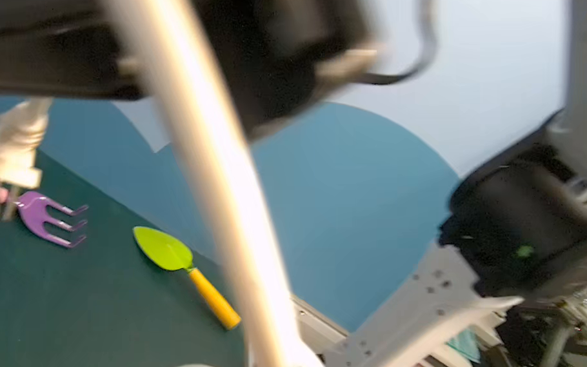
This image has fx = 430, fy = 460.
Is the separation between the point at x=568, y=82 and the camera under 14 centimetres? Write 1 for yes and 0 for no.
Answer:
0
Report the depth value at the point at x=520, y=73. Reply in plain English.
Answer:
I'd estimate 68.1 centimetres.
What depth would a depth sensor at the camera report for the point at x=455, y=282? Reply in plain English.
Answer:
Somewhere near 41.6 centimetres.
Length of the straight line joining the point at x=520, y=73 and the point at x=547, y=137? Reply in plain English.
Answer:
Around 33.9 centimetres, point to point.
